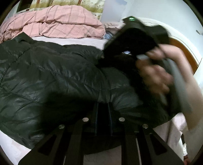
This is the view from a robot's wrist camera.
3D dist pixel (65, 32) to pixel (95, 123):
539 mm.
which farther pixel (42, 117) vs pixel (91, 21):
Pixel (91, 21).
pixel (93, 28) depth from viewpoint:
486 mm.
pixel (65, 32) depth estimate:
381 mm.
